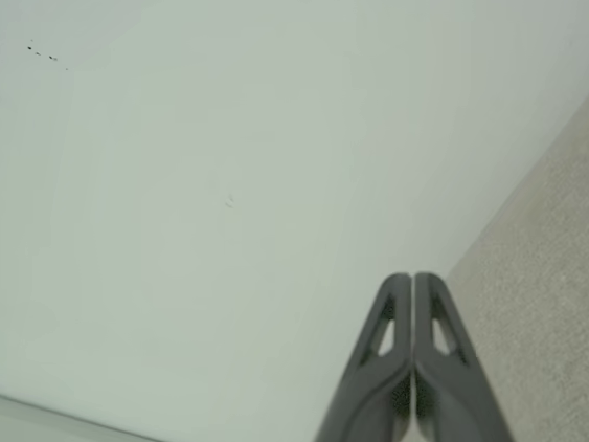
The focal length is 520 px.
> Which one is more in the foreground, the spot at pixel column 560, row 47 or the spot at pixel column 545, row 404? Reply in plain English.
The spot at pixel column 560, row 47 and the spot at pixel column 545, row 404 differ in depth, and the closer of them is the spot at pixel column 545, row 404.
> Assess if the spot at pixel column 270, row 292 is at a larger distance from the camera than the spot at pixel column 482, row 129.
Yes.
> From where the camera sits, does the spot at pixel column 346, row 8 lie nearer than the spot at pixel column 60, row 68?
Yes.
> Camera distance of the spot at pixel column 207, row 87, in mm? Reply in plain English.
The distance between the lens and the spot at pixel column 207, row 87 is 665 mm.
